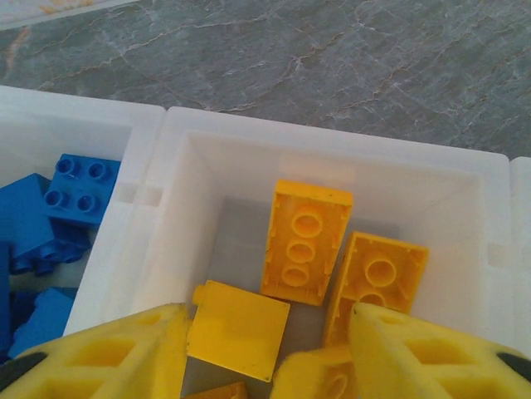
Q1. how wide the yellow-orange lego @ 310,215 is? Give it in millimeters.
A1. I'd say 31 mm.

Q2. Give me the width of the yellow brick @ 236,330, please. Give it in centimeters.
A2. Approximately 3.8 cm.

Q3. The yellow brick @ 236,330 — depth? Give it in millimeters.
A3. 137 mm.

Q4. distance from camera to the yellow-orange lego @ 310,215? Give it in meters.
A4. Roughly 0.133 m from the viewpoint.

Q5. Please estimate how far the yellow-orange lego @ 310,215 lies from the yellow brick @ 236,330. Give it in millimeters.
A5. Somewhere around 58 mm.

